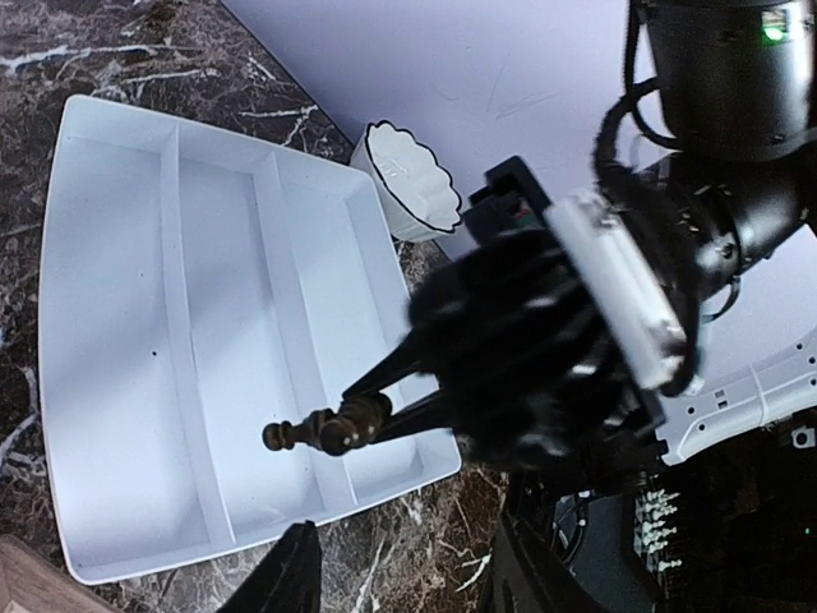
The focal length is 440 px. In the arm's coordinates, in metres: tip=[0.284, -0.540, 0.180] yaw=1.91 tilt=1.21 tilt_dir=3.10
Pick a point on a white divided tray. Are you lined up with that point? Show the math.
White divided tray: pixel (222, 287)
Going straight down, the gripper lands at: (205, 548)
Offset right in the picture ≈ -0.013 m (measured in the arm's xy plane; from this camera angle, the point appears right of the landing spot)
Offset up in the picture ≈ 0.161 m
Picture right, in the arm's axes = (cos(yaw), sin(yaw)) = (cos(1.91), sin(1.91)) = (-0.333, 0.943)
Picture up, in the arm's axes = (-sin(yaw), cos(yaw)) = (-0.943, -0.333)
Move = offset right * picture right + offset up * picture up = -0.013 * (-0.333, 0.943) + 0.161 * (-0.943, -0.333) = (-0.147, -0.066) m
New position = tip + move = (0.284, -0.540) + (-0.147, -0.066) = (0.137, -0.606) m
Distance to move = sqrt((-0.147)^2 + (-0.066)^2) = 0.161 m
Lined up (within 0.02 m)? 0.161 >= 0.02, so no
